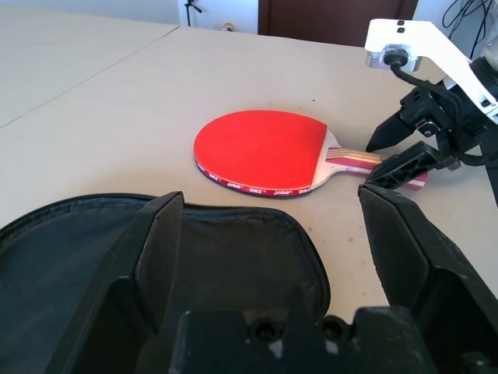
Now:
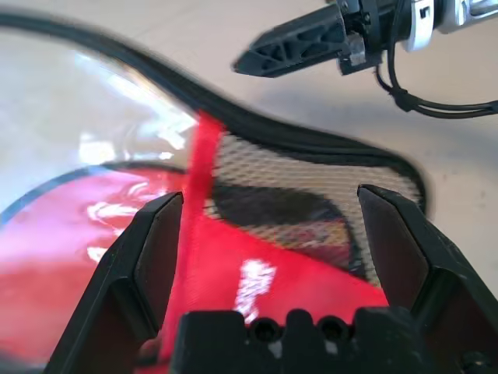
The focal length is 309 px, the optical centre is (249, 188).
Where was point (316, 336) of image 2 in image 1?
on the gripper
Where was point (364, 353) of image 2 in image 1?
on the gripper
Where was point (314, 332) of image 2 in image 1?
on the gripper
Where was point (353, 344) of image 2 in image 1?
on the gripper
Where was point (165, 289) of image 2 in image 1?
on the gripper
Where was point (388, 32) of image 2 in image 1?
moved
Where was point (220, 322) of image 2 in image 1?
on the gripper
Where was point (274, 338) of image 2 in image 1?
on the gripper
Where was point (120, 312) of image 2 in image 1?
on the gripper
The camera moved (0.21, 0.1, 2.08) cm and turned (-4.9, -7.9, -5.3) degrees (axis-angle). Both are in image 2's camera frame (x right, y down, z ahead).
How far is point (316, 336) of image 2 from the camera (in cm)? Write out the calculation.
In image 1: it moves with the camera, so can't triangulate
Depth by eye ≈ 6.0 cm
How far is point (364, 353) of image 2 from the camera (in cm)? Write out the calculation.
In image 1: it moves with the camera, so can't triangulate
Depth by eye ≈ 5.7 cm
